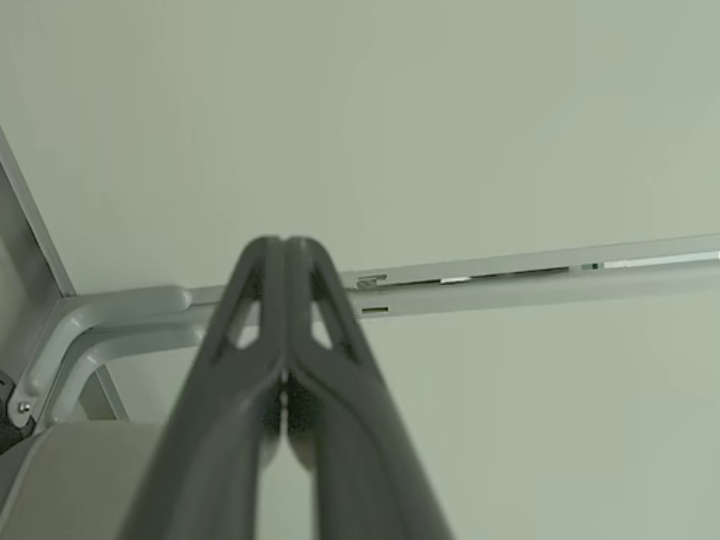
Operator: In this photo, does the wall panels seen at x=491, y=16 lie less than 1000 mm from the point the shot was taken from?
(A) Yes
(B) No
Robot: (A) Yes
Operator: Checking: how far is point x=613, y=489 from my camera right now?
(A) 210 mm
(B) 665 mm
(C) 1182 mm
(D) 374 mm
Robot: (C) 1182 mm
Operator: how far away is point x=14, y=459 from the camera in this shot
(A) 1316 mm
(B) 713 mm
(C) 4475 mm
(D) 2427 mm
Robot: (B) 713 mm
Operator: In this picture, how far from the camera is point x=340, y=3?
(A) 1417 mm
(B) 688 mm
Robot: (B) 688 mm
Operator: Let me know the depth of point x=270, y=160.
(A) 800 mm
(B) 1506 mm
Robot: (A) 800 mm
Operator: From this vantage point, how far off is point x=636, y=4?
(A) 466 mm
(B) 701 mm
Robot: (B) 701 mm
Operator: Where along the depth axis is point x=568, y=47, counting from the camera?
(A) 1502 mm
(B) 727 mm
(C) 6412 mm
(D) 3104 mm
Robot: (B) 727 mm
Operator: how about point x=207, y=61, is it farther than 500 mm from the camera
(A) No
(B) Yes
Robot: (B) Yes
